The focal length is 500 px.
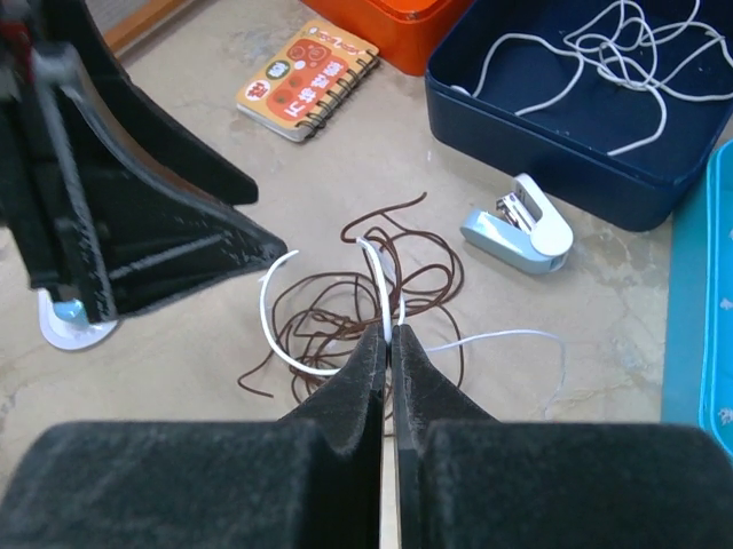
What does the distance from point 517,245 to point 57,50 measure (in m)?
0.246

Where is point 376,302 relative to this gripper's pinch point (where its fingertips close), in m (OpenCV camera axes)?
(0.000, 0.001, 0.182)

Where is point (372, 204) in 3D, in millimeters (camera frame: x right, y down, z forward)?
(5, -51, 366)

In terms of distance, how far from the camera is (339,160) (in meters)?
0.388

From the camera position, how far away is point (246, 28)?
0.467 metres

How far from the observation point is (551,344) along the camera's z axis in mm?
302

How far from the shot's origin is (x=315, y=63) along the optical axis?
417 mm

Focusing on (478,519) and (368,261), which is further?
(368,261)

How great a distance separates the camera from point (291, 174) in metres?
0.391

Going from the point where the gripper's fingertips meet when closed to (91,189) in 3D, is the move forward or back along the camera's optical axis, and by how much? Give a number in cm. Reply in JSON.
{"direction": "forward", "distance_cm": 2.6}

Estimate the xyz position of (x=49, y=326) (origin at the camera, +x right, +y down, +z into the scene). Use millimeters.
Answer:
(-232, 38, 375)

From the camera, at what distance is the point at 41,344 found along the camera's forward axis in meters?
0.374

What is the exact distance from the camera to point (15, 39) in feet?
0.551

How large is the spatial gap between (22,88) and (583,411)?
29.8 centimetres

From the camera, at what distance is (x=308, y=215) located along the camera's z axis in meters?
0.373

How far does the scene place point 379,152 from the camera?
1.257 ft

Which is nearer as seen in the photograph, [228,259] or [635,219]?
[228,259]

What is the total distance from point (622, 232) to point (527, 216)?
0.222 feet

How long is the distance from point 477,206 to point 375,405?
11.12 inches

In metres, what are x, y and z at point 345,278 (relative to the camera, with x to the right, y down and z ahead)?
(-0.014, 0.003, 0.347)

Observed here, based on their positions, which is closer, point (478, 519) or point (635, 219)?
point (478, 519)

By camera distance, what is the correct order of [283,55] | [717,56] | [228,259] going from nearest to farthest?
1. [228,259]
2. [717,56]
3. [283,55]

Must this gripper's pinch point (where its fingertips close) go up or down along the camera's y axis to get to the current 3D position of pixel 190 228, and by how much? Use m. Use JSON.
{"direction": "up", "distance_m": 0.036}

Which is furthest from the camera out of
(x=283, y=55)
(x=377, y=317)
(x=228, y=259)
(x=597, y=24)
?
(x=283, y=55)

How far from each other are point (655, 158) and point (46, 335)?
0.453 m

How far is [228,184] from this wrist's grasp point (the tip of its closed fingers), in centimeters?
15.9

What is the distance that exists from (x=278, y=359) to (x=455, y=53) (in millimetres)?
249
